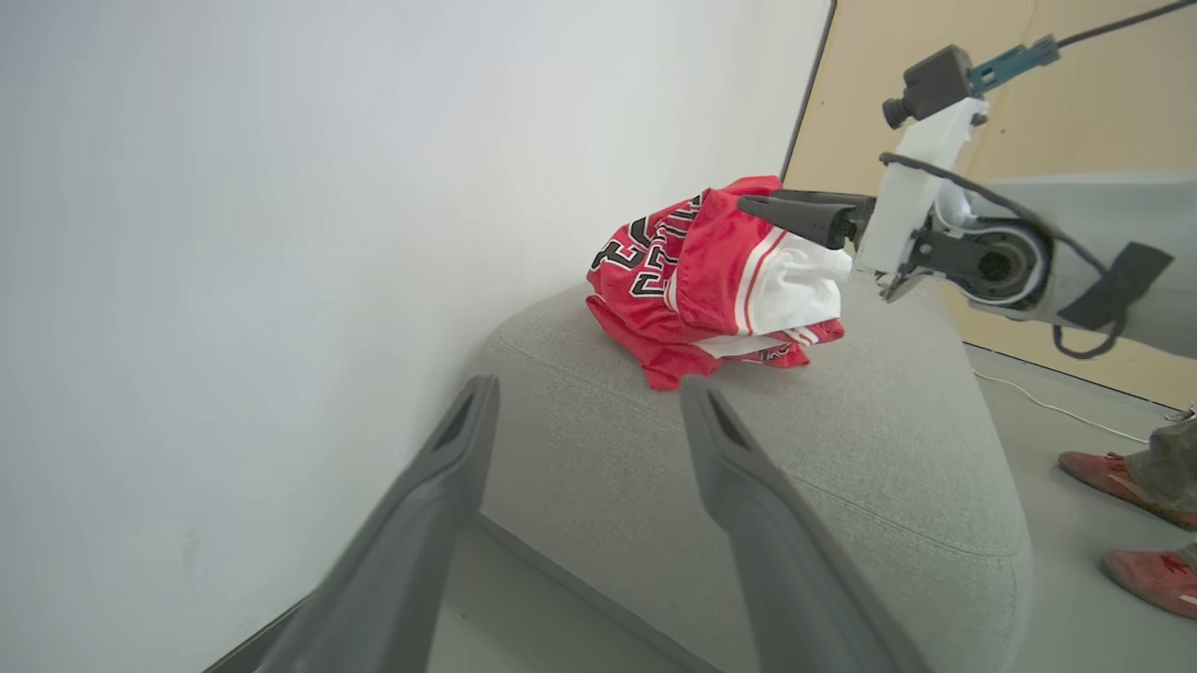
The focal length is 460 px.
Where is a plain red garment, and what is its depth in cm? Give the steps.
Location: (675, 277)
Opposite edges: (600, 324), (815, 259)
Apparent size = sqrt((815 - 600)**2 + (324 - 259)**2) = 225 px
Real size ~ 19.5 cm
Depth = focal length * real size / apparent size = 460 * 19.5 / 225 = 39.9 cm
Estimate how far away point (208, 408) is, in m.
0.327
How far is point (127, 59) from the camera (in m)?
0.228
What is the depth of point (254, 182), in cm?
30.4
